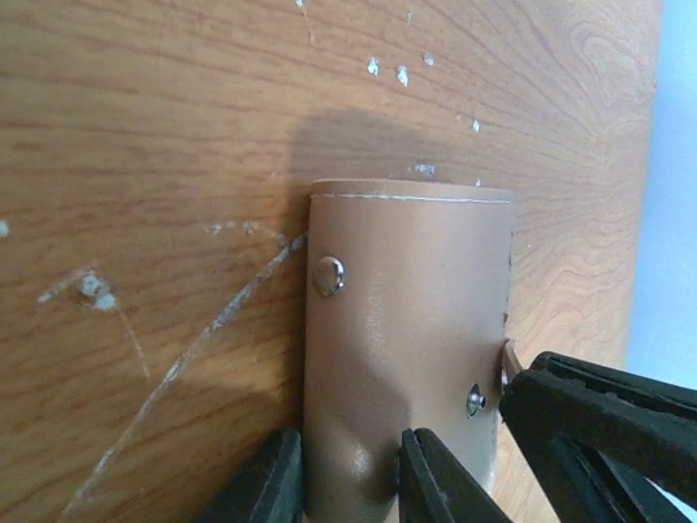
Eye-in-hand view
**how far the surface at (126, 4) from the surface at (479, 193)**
~0.073m.

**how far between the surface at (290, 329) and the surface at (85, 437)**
~0.040m.

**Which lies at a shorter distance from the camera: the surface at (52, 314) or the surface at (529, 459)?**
The surface at (52, 314).

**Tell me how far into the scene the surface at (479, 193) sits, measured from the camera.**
~0.109m.

